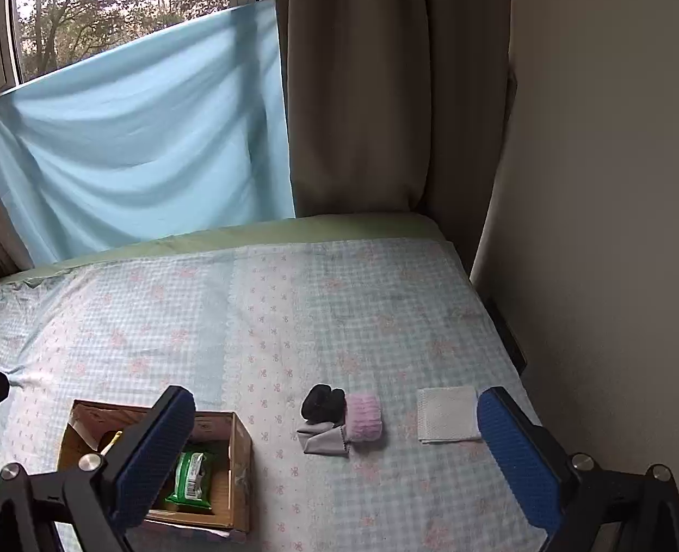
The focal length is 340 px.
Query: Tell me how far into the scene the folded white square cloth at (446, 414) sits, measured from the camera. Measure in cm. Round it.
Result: 50
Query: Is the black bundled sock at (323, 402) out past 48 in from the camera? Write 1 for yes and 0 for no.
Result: 0
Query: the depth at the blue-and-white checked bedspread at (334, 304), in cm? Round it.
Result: 69
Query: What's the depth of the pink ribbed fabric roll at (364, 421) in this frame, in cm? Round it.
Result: 47
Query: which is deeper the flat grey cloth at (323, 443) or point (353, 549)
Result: flat grey cloth at (323, 443)
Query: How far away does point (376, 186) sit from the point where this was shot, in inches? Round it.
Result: 35
